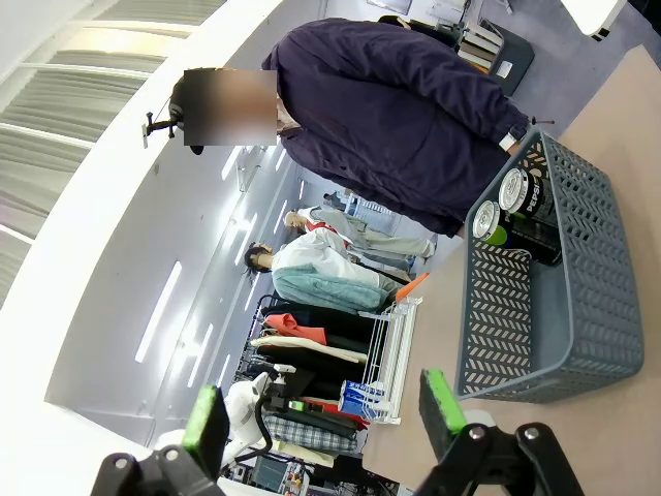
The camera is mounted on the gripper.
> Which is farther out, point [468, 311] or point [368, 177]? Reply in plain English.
Point [368, 177] is more distant.
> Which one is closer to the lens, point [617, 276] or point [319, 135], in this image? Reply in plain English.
That would be point [617, 276].
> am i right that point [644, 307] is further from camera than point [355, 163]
No
